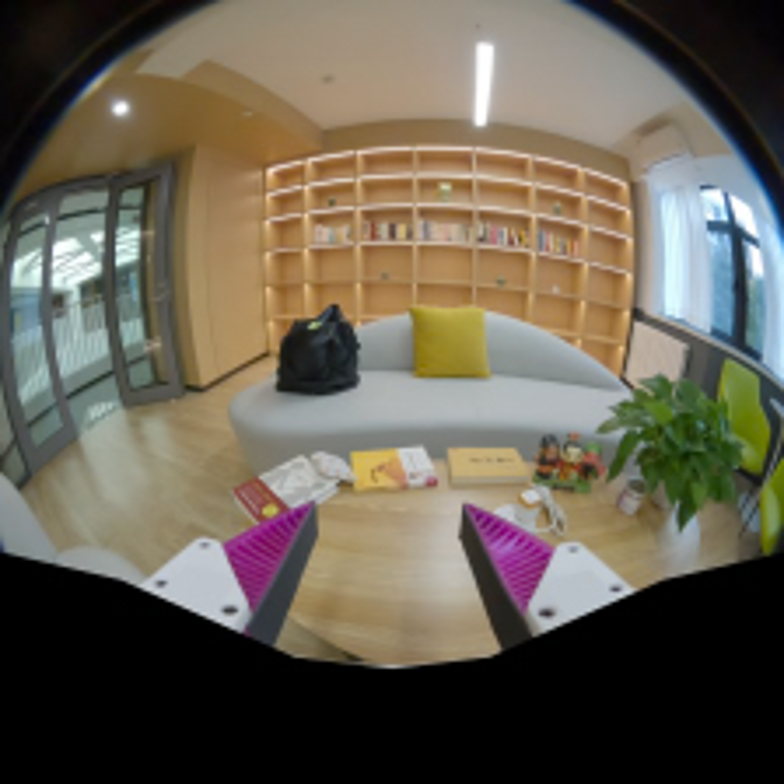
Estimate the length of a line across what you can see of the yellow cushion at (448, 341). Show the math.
Real span ≈ 36.4 cm
Opposite edges: (414, 341), (484, 341)
Span in pixels = 484 − 414 = 70 px
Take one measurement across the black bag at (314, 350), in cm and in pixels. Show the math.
Real span ≈ 34.4 cm
Opposite edges: (281, 350), (358, 350)
Span in pixels = 358 − 281 = 77 px
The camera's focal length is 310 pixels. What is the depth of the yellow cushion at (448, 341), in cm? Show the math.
Distance from the camera = focal length × real span ÷ span in pixels = 310 × 36.4 ÷ 70 = 161.2 cm
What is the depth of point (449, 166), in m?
2.29
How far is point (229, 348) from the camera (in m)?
2.52
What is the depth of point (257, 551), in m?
0.10
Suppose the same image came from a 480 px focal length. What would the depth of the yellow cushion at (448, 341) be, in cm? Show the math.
Distance from the camera = focal length × real span ÷ span in pixels = 480 × 36.4 ÷ 70 = 249.6 cm
